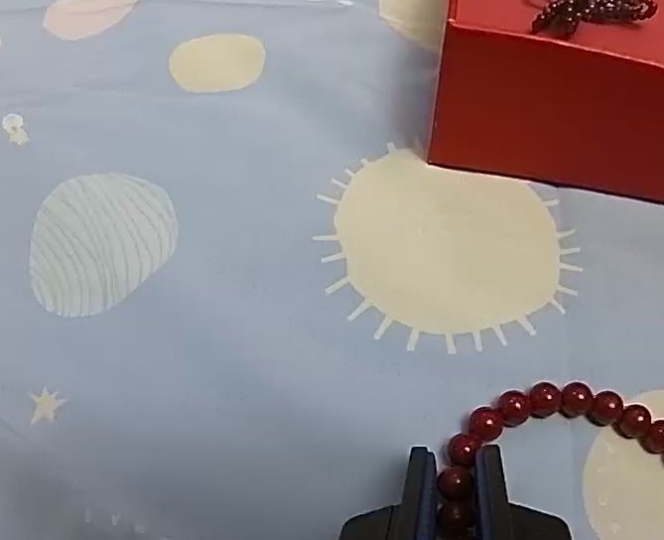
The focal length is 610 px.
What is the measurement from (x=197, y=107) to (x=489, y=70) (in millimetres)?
96

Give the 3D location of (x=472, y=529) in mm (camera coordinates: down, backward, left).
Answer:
(53, -115, -28)

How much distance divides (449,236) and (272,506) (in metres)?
0.082

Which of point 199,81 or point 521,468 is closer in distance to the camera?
point 521,468

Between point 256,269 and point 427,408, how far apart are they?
0.055 m

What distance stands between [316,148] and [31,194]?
0.294 ft

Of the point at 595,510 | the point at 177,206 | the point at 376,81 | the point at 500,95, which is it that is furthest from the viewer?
the point at 376,81

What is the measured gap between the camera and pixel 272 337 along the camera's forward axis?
144 millimetres

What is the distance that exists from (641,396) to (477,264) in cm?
5.3

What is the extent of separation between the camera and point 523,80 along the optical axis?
140 mm

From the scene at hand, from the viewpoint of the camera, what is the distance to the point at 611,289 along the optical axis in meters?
0.148

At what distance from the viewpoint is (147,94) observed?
0.641ft

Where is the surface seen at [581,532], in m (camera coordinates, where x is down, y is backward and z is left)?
(0.057, -0.114, -0.052)

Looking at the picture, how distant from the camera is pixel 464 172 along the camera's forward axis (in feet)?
0.561

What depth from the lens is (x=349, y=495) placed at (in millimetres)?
122

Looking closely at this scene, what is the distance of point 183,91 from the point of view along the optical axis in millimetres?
195

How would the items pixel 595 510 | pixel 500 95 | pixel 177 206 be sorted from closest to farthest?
pixel 595 510 → pixel 500 95 → pixel 177 206

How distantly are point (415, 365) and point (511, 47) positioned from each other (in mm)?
78

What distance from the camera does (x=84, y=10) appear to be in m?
0.231

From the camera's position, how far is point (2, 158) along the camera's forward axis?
0.598ft

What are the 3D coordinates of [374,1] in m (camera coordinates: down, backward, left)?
(-0.105, -0.224, -0.013)

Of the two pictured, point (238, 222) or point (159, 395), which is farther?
point (238, 222)

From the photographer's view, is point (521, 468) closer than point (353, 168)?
Yes
